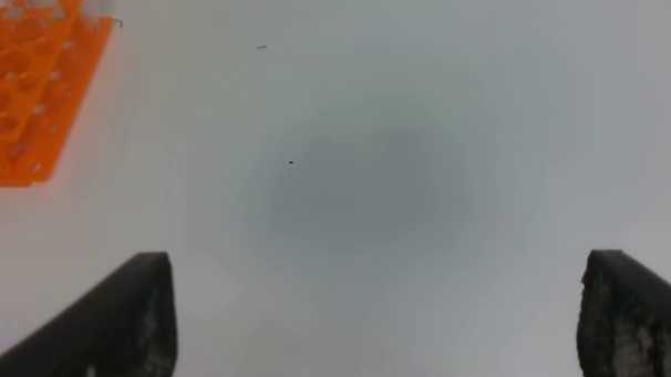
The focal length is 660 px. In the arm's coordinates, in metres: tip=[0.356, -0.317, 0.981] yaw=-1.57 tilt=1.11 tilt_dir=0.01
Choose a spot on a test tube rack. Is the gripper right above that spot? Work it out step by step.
Test tube rack: pixel (50, 48)
Spot straight below the gripper: below the image
Error right in the image ≈ -0.224 m
Error up in the image ≈ 0.310 m
Image right, in the arm's axes = (cos(yaw), sin(yaw)) = (cos(-1.57), sin(-1.57)) = (0.001, -1.000)
Image up, in the arm's axes = (-sin(yaw), cos(yaw)) = (1.000, 0.001)
Move = error right × image right + error up × image up = -0.224 × (0.001, -1.000) + 0.310 × (1.000, 0.001) = (0.310, 0.224) m
Goal = tip + move = (0.356, -0.317) + (0.310, 0.224) = (0.666, -0.093) m
Distance to move = √(0.310² + 0.224²) = 0.382 m
Lined up (within 0.02 m)? 0.382 ≥ 0.02, so no
